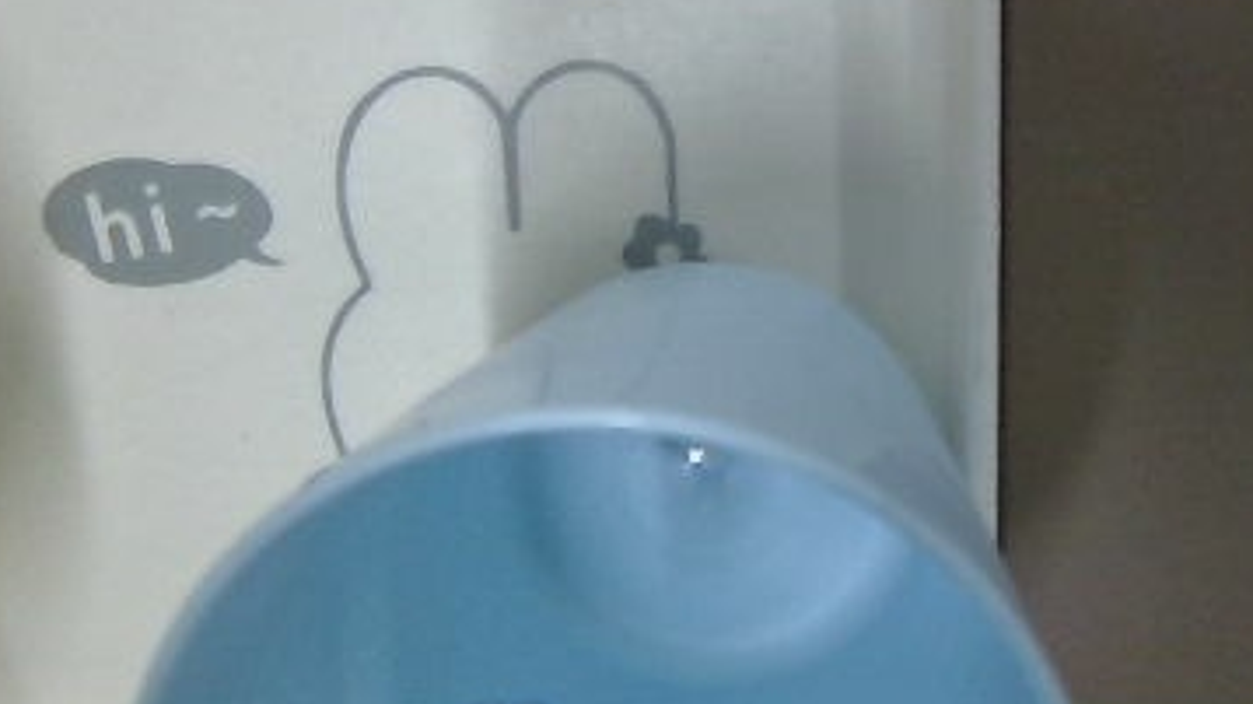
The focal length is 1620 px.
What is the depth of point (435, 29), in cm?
19.7
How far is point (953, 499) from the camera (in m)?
0.158
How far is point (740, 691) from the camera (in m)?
0.202
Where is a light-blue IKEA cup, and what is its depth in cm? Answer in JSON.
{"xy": [680, 527], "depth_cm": 20.8}
